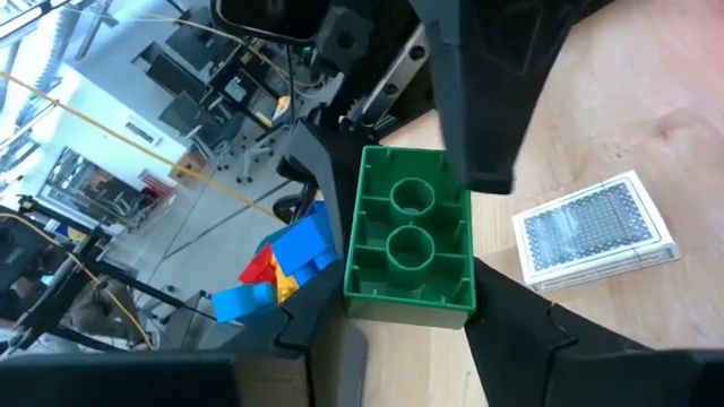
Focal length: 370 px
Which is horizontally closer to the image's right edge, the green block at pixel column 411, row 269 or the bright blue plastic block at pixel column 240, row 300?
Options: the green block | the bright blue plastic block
the green block
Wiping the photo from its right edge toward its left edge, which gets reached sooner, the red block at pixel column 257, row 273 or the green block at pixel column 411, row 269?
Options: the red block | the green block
the green block
